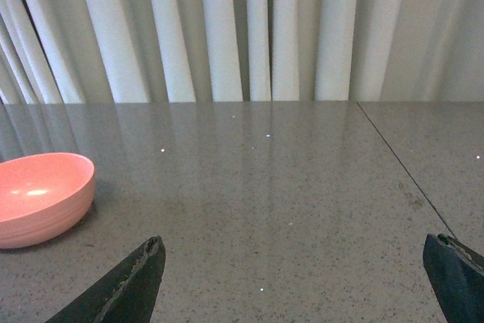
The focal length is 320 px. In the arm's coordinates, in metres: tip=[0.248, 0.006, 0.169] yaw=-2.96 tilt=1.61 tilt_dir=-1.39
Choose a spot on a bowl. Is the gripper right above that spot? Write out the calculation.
Bowl: pixel (39, 195)
Where the gripper would land: below the image
Error right in the image ≈ -0.277 m
Error up in the image ≈ 0.247 m
Image right, in the arm's axes = (cos(yaw), sin(yaw)) = (cos(-2.96), sin(-2.96)) = (-0.984, -0.181)
Image up, in the arm's axes = (-sin(yaw), cos(yaw)) = (0.181, -0.984)
Move = error right × image right + error up × image up = -0.277 × (-0.984, -0.181) + 0.247 × (0.181, -0.984) = (0.317, -0.193) m
New position = tip + move = (0.248, 0.006) + (0.317, -0.193) = (0.565, -0.187) m
Length of the move = √(0.317² + (-0.193)²) = 0.371 m
Lined up (within 0.02 m)? 0.371 ≥ 0.02, so no
